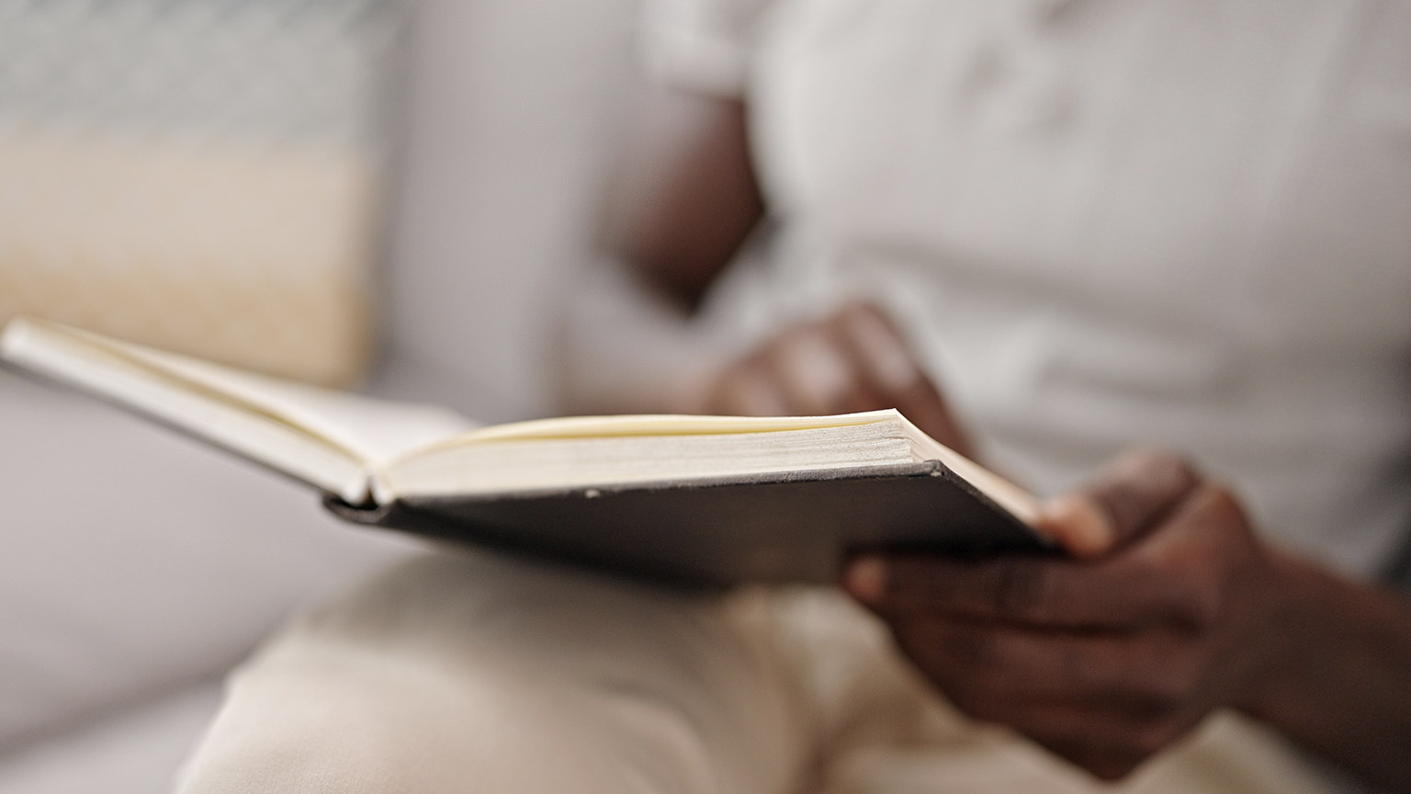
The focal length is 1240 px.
Give me the range from the camera to the book's front cover at 727,523.
A) 45 centimetres
B) 27 centimetres
B
